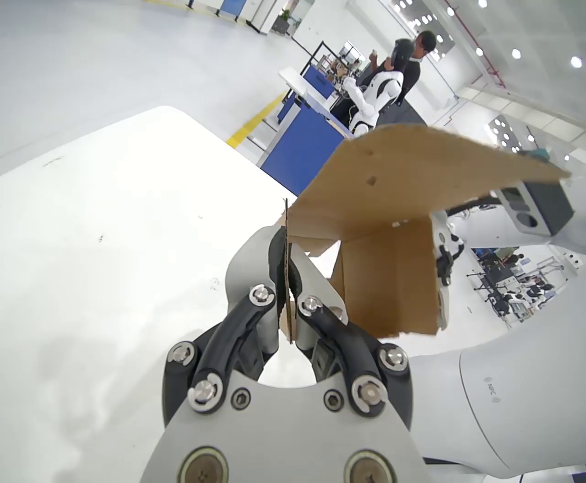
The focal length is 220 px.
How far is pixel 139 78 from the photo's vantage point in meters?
1.69

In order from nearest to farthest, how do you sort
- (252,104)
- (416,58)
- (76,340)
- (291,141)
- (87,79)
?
(76,340) < (291,141) < (87,79) < (416,58) < (252,104)

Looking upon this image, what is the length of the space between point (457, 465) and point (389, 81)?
2.42 m

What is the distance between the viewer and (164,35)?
7.884ft

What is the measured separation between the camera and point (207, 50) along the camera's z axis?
2.98 meters

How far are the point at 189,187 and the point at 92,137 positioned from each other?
17.5cm

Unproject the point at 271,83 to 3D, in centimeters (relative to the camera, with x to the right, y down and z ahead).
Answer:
(-25.7, -311.1, 405.2)

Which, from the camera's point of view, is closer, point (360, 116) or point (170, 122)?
point (170, 122)

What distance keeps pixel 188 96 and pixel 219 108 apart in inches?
13.02

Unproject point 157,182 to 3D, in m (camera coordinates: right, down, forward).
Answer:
(-0.233, -0.119, 0.393)

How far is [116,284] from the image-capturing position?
0.27 m

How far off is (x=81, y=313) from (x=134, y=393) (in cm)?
10.7

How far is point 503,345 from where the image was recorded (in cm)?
34.9

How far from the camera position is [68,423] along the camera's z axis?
0.18 meters

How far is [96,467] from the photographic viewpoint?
6.85 inches

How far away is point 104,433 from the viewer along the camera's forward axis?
19.2 cm

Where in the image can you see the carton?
(389, 193)

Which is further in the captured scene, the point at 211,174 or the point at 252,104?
the point at 252,104
